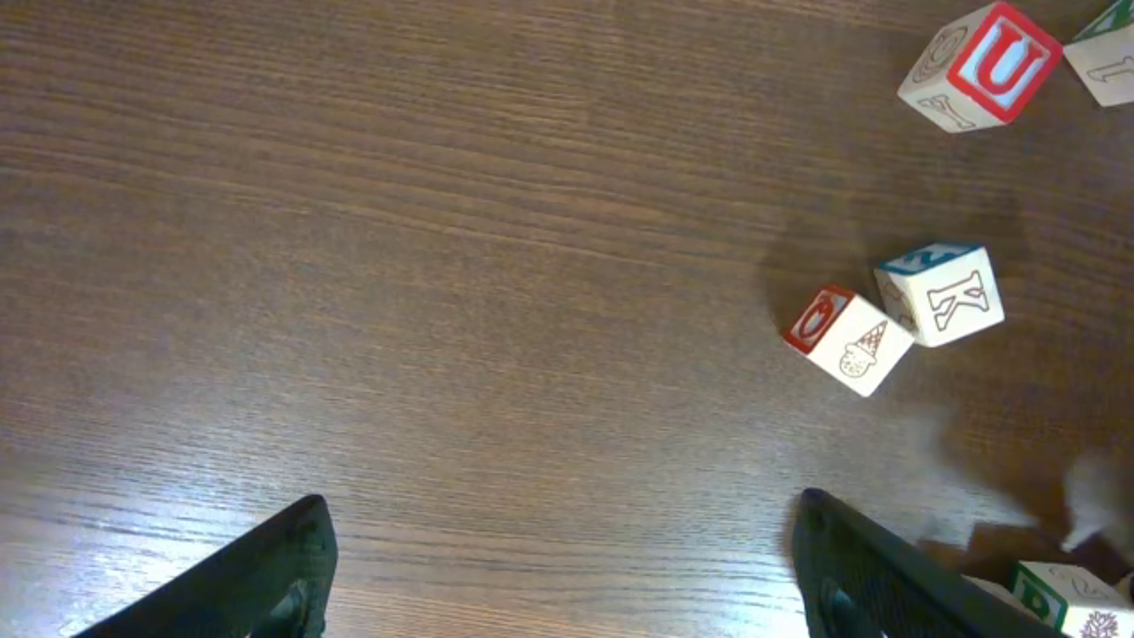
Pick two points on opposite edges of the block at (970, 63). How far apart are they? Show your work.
Real size ≈ 4.0 cm
Endpoints: (936, 37), (1025, 105)
Size in the image = √((1025 - 936)² + (105 - 37)²) = 112 px
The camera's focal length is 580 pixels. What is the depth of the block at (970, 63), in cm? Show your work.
Distance = focal length × real size / size in the image = 580 × 4.0 / 112 = 20.7 cm
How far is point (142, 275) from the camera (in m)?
0.247
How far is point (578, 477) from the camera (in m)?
0.264
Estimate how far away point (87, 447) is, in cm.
26.3
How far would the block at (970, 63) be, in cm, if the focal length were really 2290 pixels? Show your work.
Distance = focal length × real size / size in the image = 2290 × 4.0 / 112 = 81.8 cm
